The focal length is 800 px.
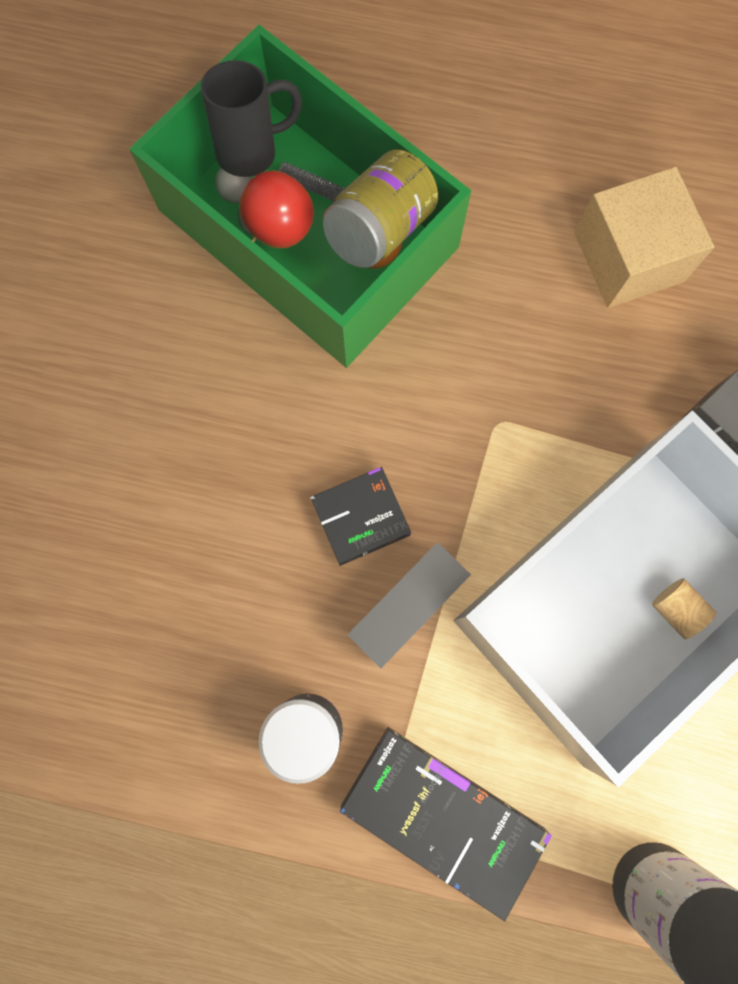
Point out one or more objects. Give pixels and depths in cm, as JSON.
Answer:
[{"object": "can", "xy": [301, 738], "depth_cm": 72.8}, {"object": "cylinder", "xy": [684, 608], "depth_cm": 81.2}]

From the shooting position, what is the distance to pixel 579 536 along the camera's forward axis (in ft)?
2.85

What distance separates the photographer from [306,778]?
722 mm

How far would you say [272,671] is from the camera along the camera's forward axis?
2.779 ft

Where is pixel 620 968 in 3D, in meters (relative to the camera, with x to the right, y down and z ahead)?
(0.508, 0.963, 1.608)

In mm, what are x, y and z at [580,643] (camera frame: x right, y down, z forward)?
(226, 161, 847)

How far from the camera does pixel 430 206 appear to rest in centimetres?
82.7

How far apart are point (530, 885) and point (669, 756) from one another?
0.19m

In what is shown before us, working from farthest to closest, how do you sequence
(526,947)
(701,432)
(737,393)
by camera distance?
(526,947), (737,393), (701,432)

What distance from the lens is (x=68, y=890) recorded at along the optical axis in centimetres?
163.8

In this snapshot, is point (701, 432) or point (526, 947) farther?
point (526, 947)

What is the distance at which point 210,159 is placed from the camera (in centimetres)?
94.7

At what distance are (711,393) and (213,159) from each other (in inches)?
24.88

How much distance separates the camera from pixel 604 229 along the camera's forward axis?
33.95 inches

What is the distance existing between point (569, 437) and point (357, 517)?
0.26m

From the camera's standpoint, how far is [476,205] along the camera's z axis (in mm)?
950

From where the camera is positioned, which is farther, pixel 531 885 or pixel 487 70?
pixel 487 70

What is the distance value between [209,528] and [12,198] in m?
0.47
